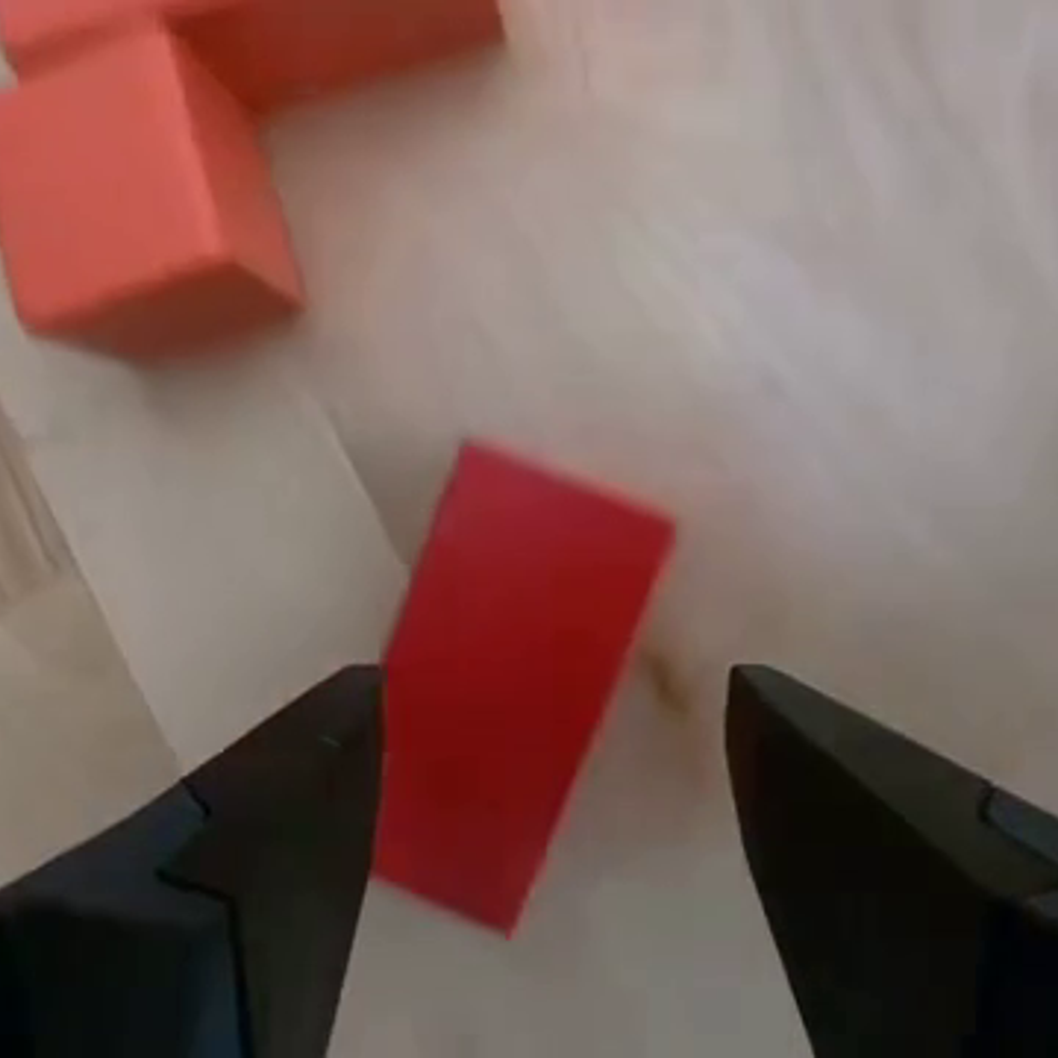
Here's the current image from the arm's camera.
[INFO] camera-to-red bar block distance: 0.123 m
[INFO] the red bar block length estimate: 0.059 m
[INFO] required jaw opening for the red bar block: 0.029 m
